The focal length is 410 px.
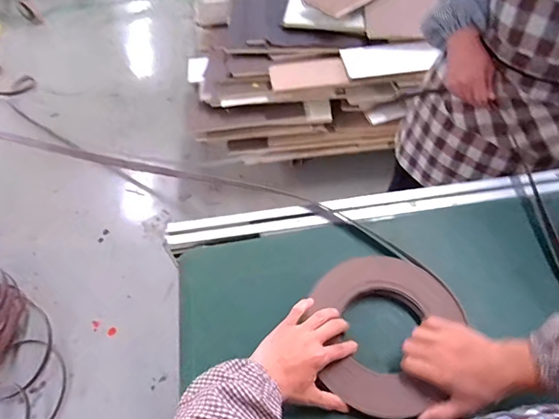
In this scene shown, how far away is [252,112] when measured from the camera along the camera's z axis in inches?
63.42

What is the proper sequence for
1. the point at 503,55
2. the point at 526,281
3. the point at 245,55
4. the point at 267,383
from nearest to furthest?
the point at 267,383 < the point at 526,281 < the point at 503,55 < the point at 245,55

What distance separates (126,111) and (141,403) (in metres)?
1.455

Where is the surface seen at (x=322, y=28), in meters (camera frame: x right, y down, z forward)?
(0.172, -0.728, 1.648)

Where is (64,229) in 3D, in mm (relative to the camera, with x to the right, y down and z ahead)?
(-957, 89, 1846)

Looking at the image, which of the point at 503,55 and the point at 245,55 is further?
the point at 245,55

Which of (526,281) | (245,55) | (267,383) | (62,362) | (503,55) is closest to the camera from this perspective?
(267,383)

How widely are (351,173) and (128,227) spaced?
1050mm

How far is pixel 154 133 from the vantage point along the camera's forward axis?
201.8 cm

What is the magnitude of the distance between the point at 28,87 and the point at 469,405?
2.676m

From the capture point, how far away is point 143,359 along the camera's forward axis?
147.6cm

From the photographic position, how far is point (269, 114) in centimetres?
161.0

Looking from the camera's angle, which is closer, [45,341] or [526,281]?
[526,281]

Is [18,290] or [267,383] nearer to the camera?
[267,383]

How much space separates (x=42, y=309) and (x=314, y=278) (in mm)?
1376

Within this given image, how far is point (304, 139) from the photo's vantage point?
66.73 inches

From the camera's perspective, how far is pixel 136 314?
1.572 meters

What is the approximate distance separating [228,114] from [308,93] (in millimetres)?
327

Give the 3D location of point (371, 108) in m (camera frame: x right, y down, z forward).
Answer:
(0.363, -0.400, 1.612)

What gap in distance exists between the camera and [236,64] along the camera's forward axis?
1626 mm

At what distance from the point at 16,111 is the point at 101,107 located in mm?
519

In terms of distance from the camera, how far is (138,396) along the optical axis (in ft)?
4.634

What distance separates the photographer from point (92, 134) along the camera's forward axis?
7.048 feet
